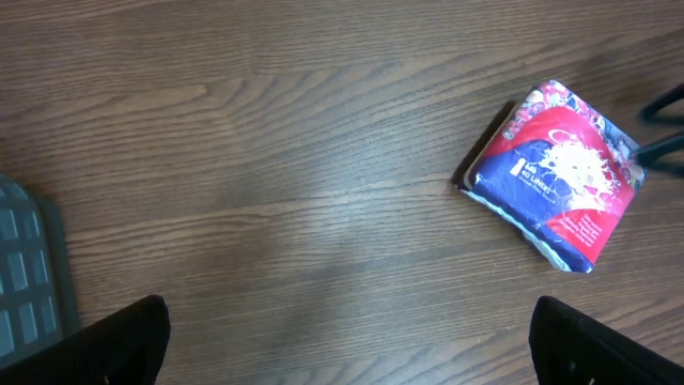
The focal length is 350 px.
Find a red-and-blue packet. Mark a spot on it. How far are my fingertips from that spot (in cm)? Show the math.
Where the fingertips would meet: pixel (341, 316), depth ~ 9.5 cm
Red-and-blue packet: pixel (552, 174), depth ~ 29.6 cm
Forward = object depth - fingertip depth = 29.6 - 9.5 = 20.1 cm
Right of the fingertips ~ 17.8 cm
Down from the fingertips ~ -5.0 cm
Total distance = sqrt(forward**2 + right**2 + down**2) = sqrt(20.1**2 + 17.8**2 + (-5.0)**2) = 27.3 cm
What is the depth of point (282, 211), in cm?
33.4
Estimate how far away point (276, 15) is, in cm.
34.6
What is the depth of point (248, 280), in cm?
32.7
